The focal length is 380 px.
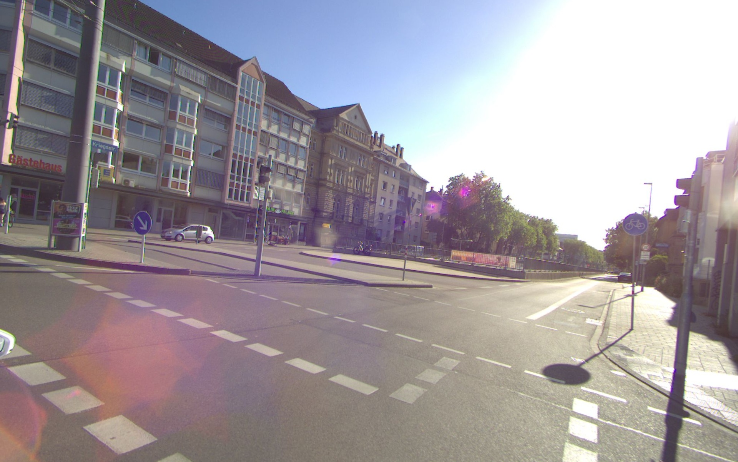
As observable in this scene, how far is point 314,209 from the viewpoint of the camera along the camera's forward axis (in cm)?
5501

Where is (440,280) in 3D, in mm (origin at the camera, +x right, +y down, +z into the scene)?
(3534, 1925, 19255)

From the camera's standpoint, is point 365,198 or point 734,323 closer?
point 734,323

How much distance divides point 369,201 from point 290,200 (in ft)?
67.6

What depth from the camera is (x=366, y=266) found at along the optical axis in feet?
76.3

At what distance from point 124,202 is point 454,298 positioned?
37.0 metres

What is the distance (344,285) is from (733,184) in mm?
13977

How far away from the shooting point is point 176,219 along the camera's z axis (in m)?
41.2

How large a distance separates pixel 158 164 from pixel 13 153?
9.99 metres

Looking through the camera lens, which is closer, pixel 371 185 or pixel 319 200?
pixel 319 200

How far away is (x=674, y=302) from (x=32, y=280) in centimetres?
2884

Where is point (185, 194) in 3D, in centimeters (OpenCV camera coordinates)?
(-1791, -438, 3657)

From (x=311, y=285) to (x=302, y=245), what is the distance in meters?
40.7

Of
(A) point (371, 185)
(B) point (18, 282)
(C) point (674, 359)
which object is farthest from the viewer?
(A) point (371, 185)

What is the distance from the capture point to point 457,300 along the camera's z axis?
1238cm

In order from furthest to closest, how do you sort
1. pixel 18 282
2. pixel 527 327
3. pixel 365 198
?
pixel 365 198 > pixel 527 327 > pixel 18 282

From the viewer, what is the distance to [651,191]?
3139 centimetres

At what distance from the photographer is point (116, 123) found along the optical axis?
31.9 meters

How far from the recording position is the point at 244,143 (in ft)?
136

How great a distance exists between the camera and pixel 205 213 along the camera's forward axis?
3908 cm

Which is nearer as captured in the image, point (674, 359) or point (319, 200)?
point (674, 359)

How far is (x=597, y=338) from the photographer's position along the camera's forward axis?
921 centimetres

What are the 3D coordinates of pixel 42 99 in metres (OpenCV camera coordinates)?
(-23.82, -9.87, 27.50)
